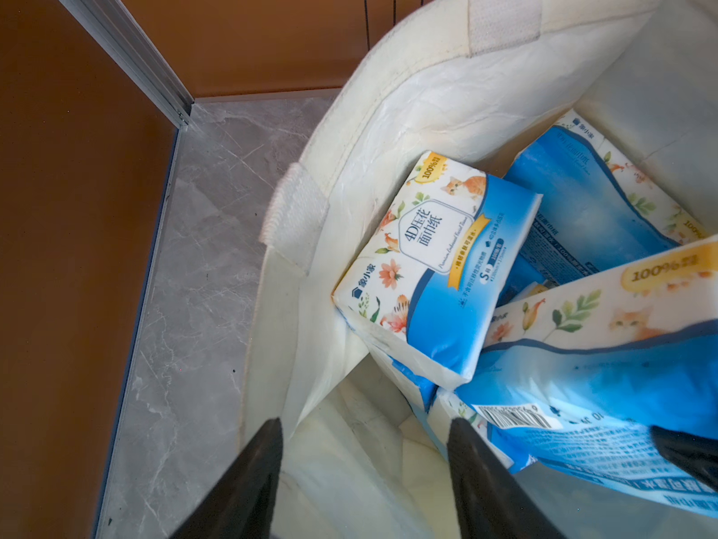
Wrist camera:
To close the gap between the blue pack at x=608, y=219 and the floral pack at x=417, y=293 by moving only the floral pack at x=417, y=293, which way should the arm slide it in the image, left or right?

right

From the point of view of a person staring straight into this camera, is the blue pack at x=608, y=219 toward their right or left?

left

